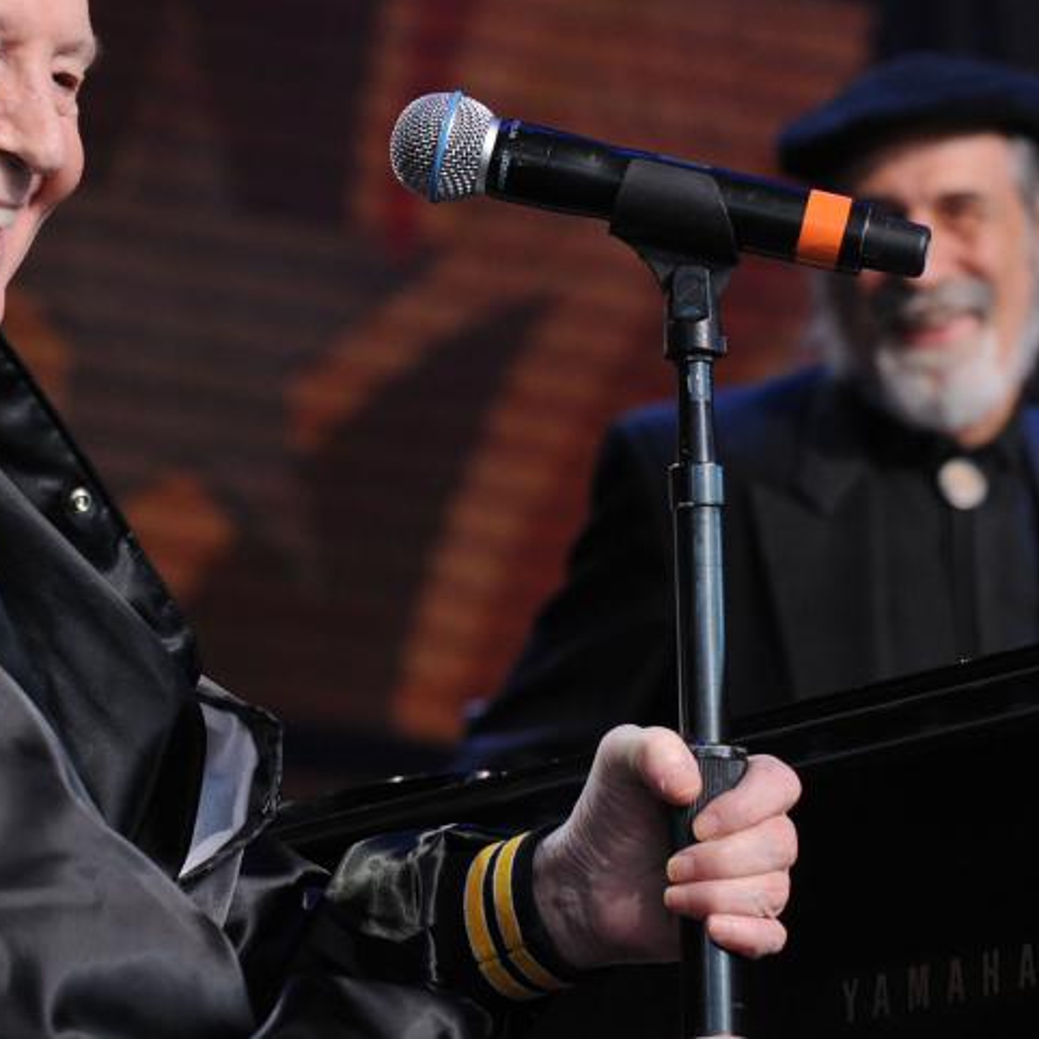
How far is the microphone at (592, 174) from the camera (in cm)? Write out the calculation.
Opposite edges: (388, 137), (929, 232)
True size across the line of sight ≈ 39.2 cm
Size in the image = √((929 − 388)² + (232 − 137)²) = 549 px
Focal length ≈ 5800 px
Distance from the camera = focal length × true size ÷ size in the image = 5800 × 39.2 ÷ 549 = 414.1 cm
